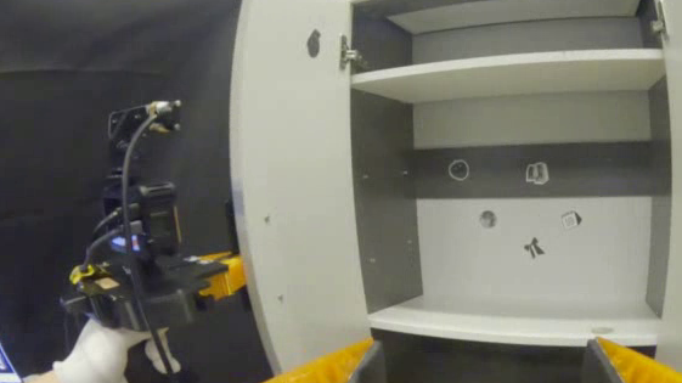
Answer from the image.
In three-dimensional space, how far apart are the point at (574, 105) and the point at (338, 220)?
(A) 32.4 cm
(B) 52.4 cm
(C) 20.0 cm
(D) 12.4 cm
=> (B)
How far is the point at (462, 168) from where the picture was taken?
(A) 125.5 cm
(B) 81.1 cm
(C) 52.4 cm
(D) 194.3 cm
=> (B)
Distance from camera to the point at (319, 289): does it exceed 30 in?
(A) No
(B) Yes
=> (A)
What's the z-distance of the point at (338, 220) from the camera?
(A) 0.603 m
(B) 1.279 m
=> (A)
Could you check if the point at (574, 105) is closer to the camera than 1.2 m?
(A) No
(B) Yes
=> (B)
